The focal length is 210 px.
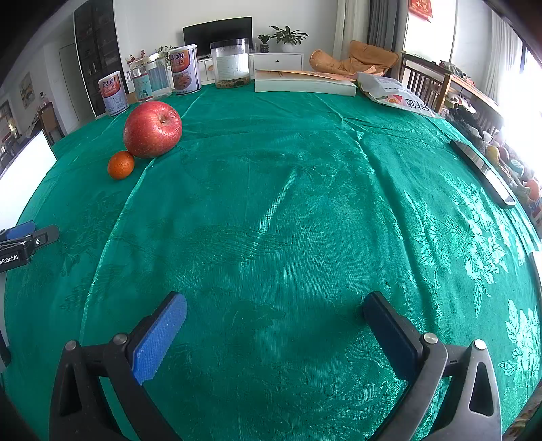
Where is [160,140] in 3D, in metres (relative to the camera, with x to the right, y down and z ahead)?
(-0.117, -0.096, 0.178)

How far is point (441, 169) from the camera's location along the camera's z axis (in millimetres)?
199

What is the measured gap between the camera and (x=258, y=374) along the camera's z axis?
0.089 metres

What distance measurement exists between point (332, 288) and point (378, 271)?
3.5 centimetres

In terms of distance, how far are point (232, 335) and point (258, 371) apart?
0.024 meters

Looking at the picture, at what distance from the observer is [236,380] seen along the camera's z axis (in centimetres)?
8.7

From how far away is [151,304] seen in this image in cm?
10.9

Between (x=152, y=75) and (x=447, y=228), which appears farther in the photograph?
(x=152, y=75)

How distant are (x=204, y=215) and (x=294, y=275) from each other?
0.080 m

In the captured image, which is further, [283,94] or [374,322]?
[283,94]

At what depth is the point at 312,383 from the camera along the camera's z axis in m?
0.086

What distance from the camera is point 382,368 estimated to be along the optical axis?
8.6 centimetres

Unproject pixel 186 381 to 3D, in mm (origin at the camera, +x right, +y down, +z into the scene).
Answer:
(-47, 78, 84)

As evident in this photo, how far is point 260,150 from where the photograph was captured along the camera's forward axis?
0.658 ft

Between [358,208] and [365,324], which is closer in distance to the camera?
[365,324]

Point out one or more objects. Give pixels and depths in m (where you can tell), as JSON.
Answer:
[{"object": "dark phone", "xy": [484, 173]}, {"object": "large red apple", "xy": [152, 129], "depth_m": 0.165}, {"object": "printed snack bag", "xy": [395, 93], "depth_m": 0.289}, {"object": "small round orange mandarin", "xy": [121, 165], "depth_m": 0.172}, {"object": "thick white paperback book", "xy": [305, 83], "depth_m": 0.327}]

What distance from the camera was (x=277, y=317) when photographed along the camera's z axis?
108 mm

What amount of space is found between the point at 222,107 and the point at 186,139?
11.2 centimetres
